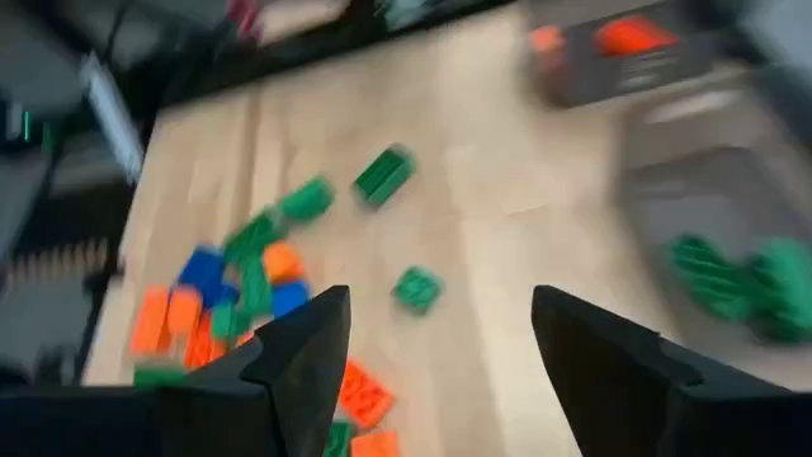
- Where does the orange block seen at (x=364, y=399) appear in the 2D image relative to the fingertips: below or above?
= below
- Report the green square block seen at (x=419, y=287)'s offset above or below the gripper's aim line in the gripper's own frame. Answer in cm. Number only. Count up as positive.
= -11.5
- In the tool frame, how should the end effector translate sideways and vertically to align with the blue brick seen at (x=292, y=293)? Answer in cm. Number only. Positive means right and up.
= [-11.9, -13.7]
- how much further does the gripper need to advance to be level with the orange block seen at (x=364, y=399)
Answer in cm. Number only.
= 15.9
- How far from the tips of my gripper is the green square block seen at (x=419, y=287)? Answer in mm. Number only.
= 246
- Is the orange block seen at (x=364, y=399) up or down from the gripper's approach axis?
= down
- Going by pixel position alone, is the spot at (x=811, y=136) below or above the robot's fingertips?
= above
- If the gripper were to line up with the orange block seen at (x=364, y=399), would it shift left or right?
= left
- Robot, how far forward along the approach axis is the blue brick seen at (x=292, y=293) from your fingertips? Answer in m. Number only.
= 0.245
